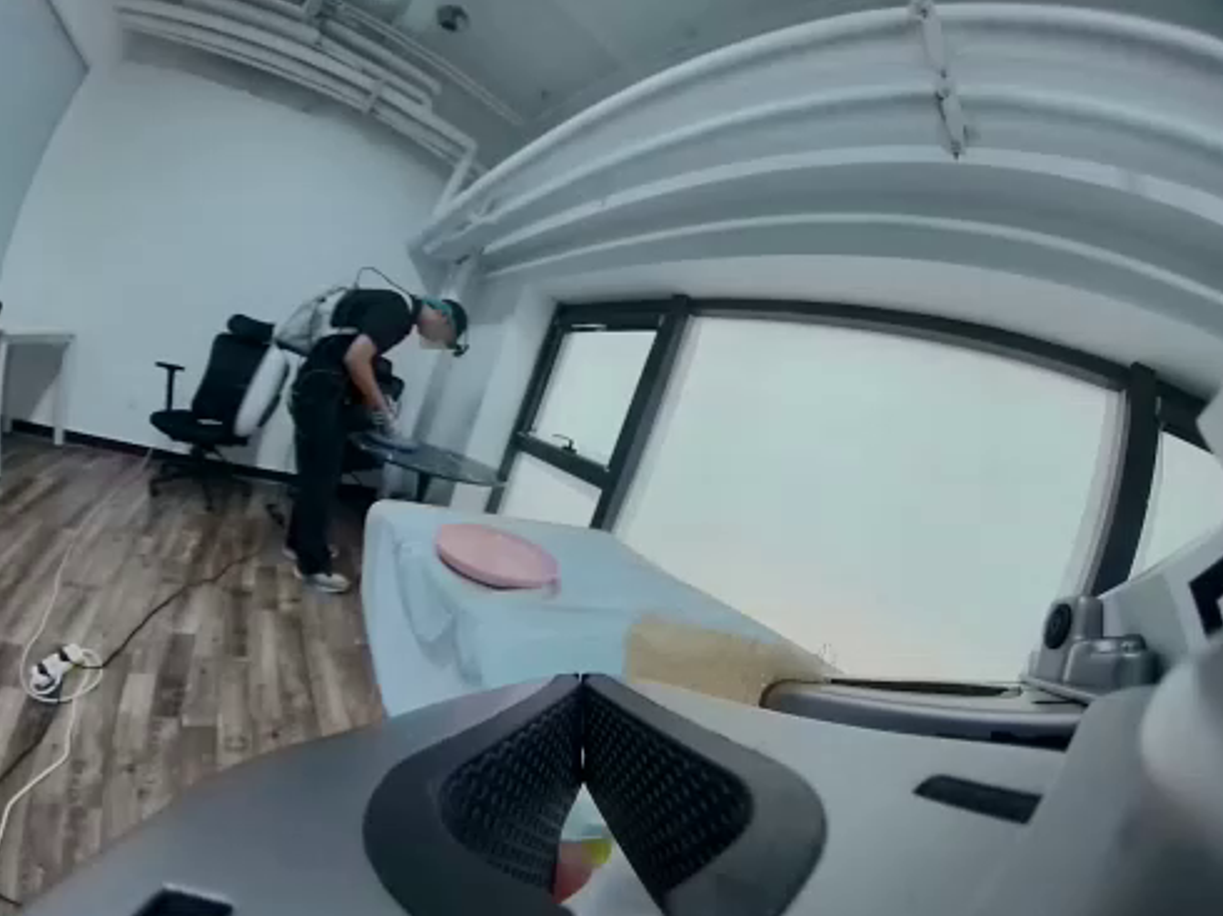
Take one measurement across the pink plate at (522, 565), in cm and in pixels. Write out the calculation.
True span ≈ 23.4 cm
Edges: (438, 539), (556, 579)
Span in the image = √((556 - 438)² + (579 - 539)²) = 125 px
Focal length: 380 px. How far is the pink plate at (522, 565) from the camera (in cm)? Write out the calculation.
Depth = focal length × true span / span in the image = 380 × 23.4 / 125 = 71.1 cm
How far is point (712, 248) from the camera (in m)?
1.125
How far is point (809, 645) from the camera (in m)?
1.013
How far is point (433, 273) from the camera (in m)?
2.677
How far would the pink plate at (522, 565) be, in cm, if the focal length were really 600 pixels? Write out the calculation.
Depth = focal length × true span / span in the image = 600 × 23.4 / 125 = 112.3 cm
